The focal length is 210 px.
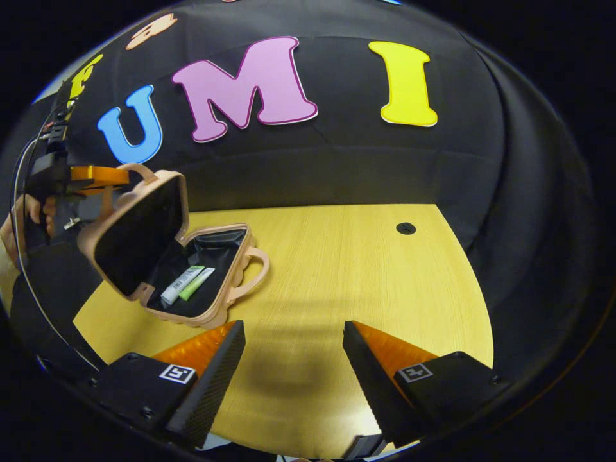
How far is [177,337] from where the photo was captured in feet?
1.068

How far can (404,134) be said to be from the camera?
45.2 centimetres

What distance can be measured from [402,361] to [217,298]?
13.98 inches

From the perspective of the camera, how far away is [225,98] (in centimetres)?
39.2

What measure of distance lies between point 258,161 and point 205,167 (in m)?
0.179

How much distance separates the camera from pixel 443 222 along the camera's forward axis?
0.532 metres

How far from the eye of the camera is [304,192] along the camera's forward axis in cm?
63.1

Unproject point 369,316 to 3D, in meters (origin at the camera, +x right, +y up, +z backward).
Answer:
(0.117, -0.177, -0.339)

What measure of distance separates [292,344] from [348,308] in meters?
0.129

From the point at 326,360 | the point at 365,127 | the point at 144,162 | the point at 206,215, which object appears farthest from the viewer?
the point at 206,215

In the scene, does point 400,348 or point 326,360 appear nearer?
point 400,348

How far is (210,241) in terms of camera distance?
1.774 ft

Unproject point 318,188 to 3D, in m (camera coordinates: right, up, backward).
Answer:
(0.034, 0.147, -0.614)

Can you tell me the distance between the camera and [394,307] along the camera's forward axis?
345 millimetres

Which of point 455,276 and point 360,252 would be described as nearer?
point 455,276

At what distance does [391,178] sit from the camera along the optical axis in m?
0.563

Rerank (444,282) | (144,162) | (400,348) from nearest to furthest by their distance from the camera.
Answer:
(400,348) → (444,282) → (144,162)

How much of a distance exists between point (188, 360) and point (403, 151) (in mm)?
626

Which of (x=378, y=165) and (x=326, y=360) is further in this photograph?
(x=378, y=165)

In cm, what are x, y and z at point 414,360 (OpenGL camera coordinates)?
(6.0, -7.7, -7.8)

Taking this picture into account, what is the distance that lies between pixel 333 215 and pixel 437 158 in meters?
0.395

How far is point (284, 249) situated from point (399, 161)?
430 mm

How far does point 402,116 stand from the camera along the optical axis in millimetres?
415
